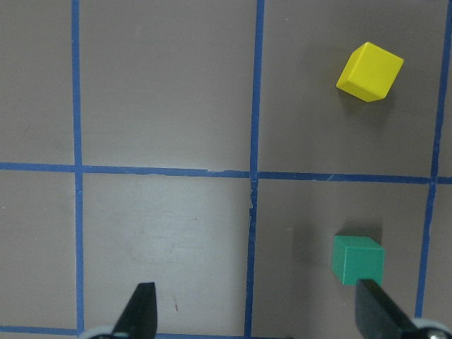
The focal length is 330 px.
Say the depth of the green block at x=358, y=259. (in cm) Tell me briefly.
Approximately 40.3 cm.
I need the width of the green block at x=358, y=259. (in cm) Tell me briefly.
Somewhere near 6.4 cm.
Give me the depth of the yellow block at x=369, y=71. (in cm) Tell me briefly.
About 38.0 cm.
